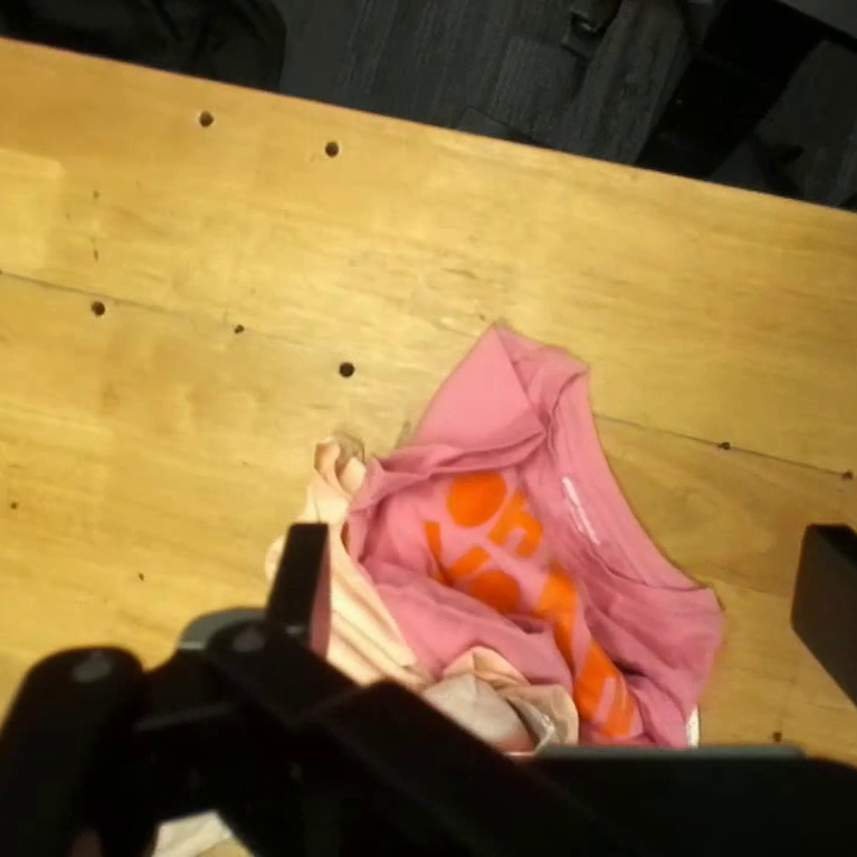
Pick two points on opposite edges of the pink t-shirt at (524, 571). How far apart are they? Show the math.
Physical size: about 14.7 cm
Opposite edges: (406, 638), (631, 512)
Size in the image = sqrt((631 - 406)^2 + (638 - 512)^2) = 258 px
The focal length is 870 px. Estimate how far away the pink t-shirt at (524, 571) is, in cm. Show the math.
Depth = focal length * physical size / size in the image = 870 * 14.7 / 258 = 49.6 cm
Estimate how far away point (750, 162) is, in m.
1.308
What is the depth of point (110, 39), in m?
1.467
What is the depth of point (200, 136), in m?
0.531
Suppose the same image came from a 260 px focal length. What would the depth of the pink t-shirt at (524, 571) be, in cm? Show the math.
Depth = focal length * physical size / size in the image = 260 * 14.7 / 258 = 14.8 cm
